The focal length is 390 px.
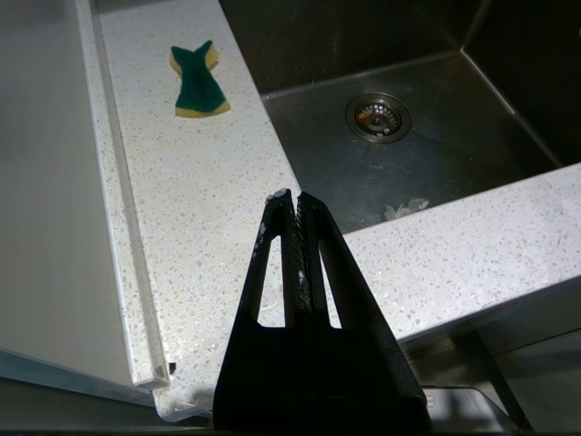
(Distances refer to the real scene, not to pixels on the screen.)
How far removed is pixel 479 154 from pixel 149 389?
0.63 metres

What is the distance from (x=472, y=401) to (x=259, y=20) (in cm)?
84.6

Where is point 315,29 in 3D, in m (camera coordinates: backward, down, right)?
(-0.657, -0.312, 0.039)

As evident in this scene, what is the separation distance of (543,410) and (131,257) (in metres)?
0.98

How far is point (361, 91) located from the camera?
29.30 inches

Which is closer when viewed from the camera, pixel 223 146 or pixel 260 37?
pixel 223 146

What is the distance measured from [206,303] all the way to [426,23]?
2.167 ft

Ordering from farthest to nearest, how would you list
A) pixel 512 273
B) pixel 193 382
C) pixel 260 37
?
pixel 260 37 → pixel 512 273 → pixel 193 382

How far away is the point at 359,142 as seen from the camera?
68.6 centimetres

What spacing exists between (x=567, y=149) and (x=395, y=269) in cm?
51.2

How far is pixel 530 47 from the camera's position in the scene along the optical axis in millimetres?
673

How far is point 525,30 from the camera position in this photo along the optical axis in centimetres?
67.1

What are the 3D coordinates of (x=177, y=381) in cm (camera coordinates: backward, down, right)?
(-28.8, 12.4, -8.7)

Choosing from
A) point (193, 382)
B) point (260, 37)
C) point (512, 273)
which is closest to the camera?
point (193, 382)

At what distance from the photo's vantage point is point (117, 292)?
27.9 centimetres

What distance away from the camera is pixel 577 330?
29.54 inches

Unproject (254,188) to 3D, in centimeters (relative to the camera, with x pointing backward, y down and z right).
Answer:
(-37.6, -2.8, -3.6)

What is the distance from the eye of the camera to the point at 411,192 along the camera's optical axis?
2.103ft

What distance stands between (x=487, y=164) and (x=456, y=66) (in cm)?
22.9

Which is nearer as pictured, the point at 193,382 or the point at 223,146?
the point at 193,382

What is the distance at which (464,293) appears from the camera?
0.34 meters

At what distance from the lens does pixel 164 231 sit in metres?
0.35

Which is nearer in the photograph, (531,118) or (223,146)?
(223,146)
